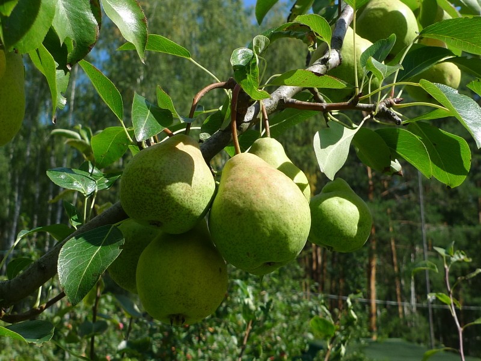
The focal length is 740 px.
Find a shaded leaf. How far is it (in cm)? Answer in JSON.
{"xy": [87, 260], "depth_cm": 49.4}
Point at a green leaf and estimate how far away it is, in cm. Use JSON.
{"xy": [308, 80], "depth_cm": 52.6}
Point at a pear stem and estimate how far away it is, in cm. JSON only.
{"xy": [234, 118], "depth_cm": 54.0}
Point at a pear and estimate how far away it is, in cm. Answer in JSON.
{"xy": [258, 215], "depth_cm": 48.4}
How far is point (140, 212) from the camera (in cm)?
49.9
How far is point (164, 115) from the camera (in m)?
0.54
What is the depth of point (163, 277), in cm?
51.0
